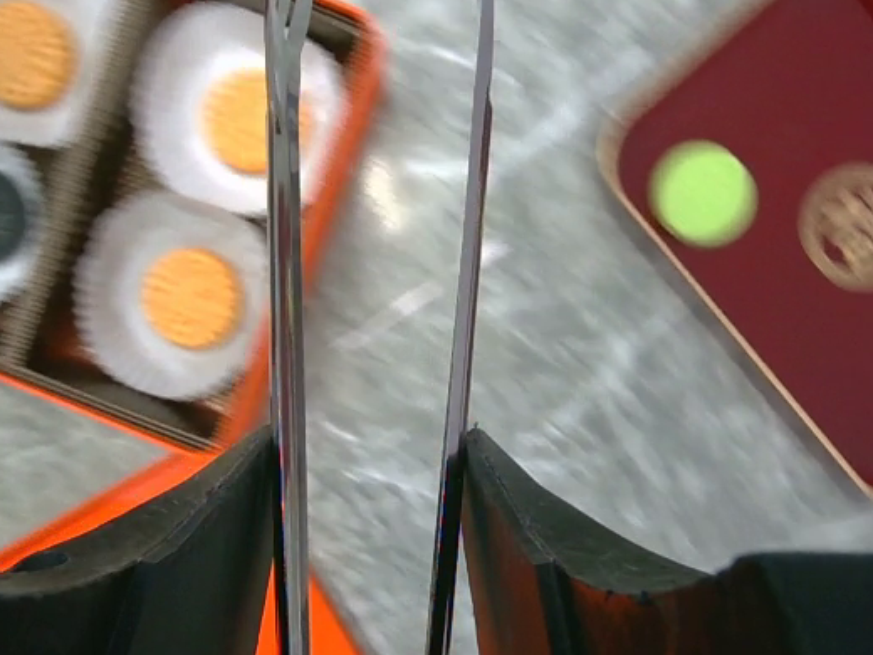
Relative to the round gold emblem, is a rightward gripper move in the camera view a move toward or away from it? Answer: toward
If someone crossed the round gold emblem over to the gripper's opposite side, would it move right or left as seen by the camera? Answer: left
